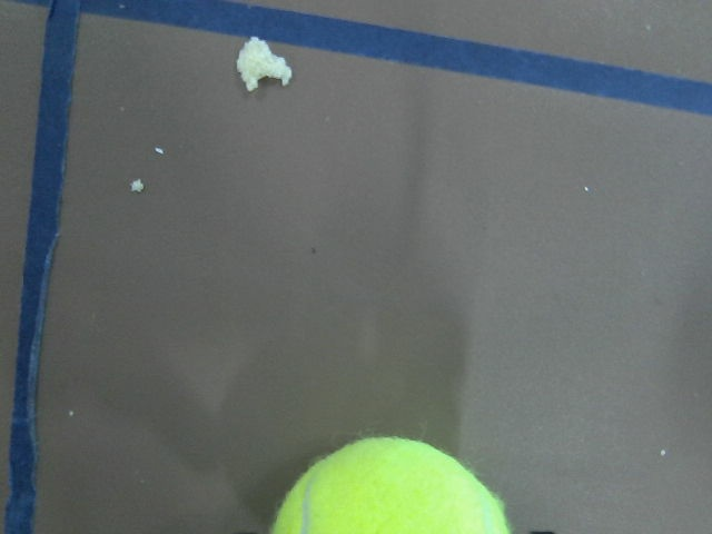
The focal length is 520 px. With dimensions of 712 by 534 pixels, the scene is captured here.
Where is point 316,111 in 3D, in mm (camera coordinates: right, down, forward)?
(-12, -49, 162)

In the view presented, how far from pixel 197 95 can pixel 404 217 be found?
0.075 meters

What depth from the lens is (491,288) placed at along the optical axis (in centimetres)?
17.0

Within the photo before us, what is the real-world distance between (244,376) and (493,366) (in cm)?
8.3

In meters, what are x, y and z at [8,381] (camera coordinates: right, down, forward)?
(-0.115, 0.037, 0.170)

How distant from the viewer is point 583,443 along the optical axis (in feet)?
0.581

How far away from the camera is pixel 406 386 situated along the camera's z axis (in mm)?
173

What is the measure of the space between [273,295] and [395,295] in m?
0.040

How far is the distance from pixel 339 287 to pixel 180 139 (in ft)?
0.225

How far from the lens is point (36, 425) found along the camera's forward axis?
0.172m

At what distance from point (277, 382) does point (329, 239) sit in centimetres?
5.1

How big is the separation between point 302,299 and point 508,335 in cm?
7.0

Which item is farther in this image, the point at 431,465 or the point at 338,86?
the point at 338,86

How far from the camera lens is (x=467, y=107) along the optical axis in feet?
0.534

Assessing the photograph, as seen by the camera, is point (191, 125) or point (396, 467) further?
point (191, 125)

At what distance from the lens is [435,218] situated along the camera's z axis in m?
0.167

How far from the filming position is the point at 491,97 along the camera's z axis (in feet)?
0.534

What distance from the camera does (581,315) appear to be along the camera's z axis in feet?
0.563

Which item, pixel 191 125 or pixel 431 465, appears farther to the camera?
pixel 191 125

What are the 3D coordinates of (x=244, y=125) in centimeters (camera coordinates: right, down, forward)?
(-3.5, -4.5, 16.2)

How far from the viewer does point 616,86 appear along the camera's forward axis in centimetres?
16.3
